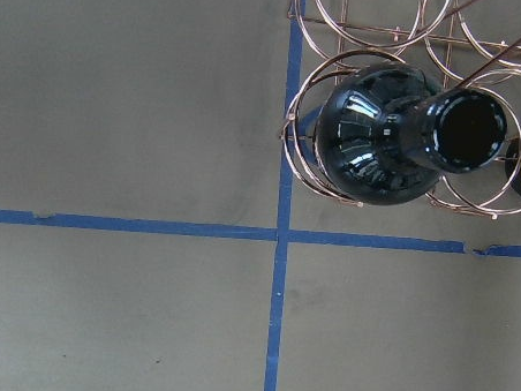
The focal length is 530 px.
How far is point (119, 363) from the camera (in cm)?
42.9
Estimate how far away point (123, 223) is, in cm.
41.3
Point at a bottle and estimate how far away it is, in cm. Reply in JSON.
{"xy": [391, 132], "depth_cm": 23.3}
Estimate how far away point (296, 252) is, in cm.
43.3
